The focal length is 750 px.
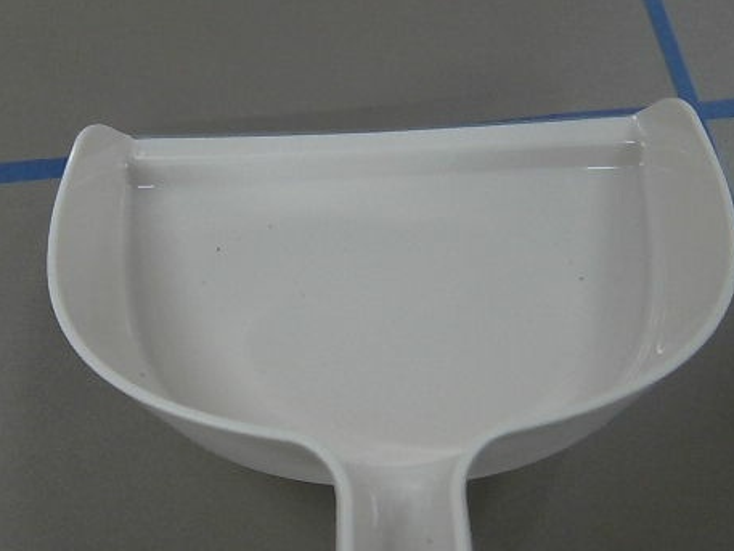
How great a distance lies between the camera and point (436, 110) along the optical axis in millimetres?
361

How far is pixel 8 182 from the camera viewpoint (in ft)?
1.049

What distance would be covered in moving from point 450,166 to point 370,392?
100 millimetres

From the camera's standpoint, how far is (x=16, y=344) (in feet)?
0.965

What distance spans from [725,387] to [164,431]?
0.783 feet

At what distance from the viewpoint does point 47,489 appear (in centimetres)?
27.6

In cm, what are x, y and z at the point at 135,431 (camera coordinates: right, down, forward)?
(-9.0, 6.1, 28.7)

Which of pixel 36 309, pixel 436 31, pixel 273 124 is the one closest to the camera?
pixel 36 309

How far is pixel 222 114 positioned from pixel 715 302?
225 millimetres

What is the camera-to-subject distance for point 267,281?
0.286m

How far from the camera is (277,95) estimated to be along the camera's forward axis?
1.158 ft

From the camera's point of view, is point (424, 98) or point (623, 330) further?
point (424, 98)

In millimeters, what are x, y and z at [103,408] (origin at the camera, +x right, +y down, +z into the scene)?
(-103, 52, 289)

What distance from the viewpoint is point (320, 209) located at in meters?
0.300

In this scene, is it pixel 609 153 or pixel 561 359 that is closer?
pixel 561 359

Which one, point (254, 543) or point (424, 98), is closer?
point (254, 543)

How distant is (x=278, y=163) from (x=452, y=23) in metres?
0.139

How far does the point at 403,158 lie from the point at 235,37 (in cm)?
11.8

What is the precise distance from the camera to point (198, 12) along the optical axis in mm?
365

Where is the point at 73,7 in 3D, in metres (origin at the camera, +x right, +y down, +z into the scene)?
(-0.139, -0.127, 0.358)

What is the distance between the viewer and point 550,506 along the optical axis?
29.7 cm

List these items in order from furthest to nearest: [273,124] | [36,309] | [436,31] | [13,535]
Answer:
[436,31], [273,124], [36,309], [13,535]

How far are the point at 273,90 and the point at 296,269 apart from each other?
107 mm
